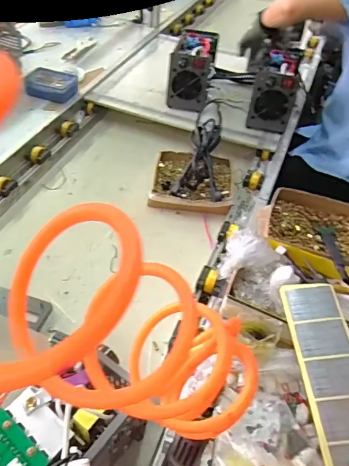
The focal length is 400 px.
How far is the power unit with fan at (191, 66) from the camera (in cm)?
119.5
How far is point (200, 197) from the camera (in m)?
1.015
